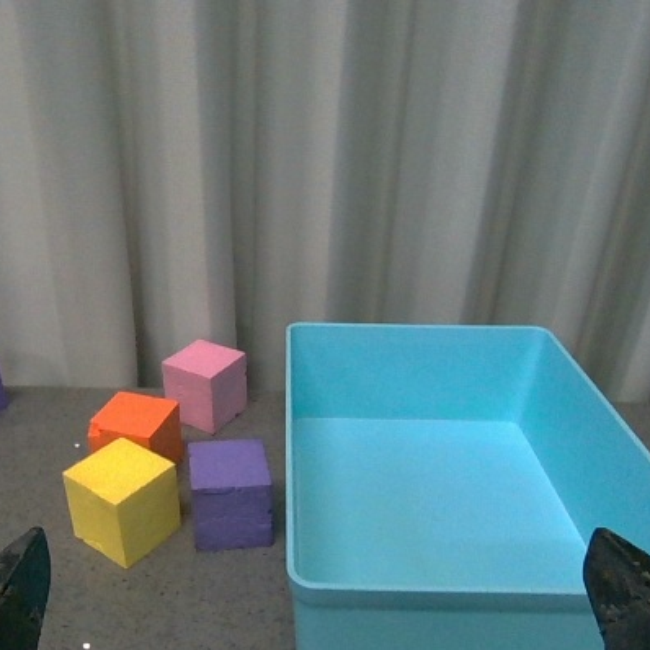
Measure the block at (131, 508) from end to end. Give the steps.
Real span ≈ 8.5 cm
Edges: (91, 454), (158, 544)
Span in the image = √((158 - 91)² + (544 - 454)²) = 112 px
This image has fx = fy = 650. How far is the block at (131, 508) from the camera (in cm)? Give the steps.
Depth = focal length × real span / span in the image = 650 × 8.5 / 112 = 49.3 cm
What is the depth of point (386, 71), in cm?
59.2
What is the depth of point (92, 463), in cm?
48.1
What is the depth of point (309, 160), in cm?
60.9
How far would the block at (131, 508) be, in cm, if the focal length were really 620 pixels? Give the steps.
Depth = focal length × real span / span in the image = 620 × 8.5 / 112 = 47.1 cm
